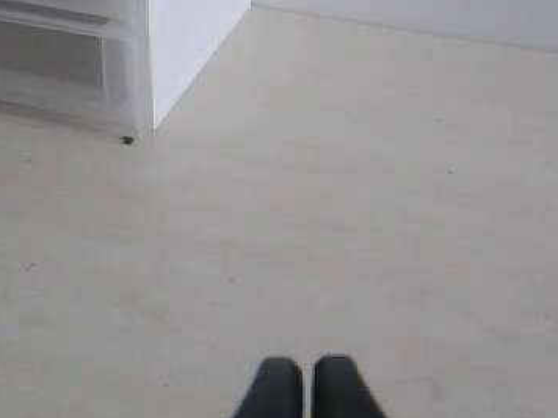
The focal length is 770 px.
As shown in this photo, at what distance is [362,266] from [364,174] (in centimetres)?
8.7

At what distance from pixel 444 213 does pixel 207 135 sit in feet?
0.528

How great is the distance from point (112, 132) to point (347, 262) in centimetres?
18.3

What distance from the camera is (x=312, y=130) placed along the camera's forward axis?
20.11 inches

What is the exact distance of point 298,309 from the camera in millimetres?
376

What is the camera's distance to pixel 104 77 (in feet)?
1.548

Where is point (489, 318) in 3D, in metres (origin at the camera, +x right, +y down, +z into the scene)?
(0.104, 0.054, 0.376)

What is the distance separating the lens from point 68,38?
0.463m

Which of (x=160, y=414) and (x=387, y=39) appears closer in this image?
(x=160, y=414)

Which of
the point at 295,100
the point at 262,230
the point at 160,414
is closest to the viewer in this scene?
the point at 160,414

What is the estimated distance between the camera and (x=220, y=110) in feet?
1.730

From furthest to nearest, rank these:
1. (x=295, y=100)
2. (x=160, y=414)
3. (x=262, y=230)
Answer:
(x=295, y=100) → (x=262, y=230) → (x=160, y=414)

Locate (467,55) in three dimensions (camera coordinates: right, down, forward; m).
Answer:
(0.153, -0.124, 0.619)

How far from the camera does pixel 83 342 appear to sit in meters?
0.354

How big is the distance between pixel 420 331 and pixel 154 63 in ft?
0.744

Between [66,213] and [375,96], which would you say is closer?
[66,213]

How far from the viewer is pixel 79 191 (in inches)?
17.53

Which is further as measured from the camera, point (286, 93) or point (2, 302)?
point (286, 93)

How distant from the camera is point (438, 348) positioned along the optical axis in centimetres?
35.8

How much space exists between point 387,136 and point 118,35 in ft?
0.599

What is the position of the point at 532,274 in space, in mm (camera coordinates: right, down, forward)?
(134, 35, 403)

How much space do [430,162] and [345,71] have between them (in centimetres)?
13.1

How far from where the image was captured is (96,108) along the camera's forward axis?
0.486 metres
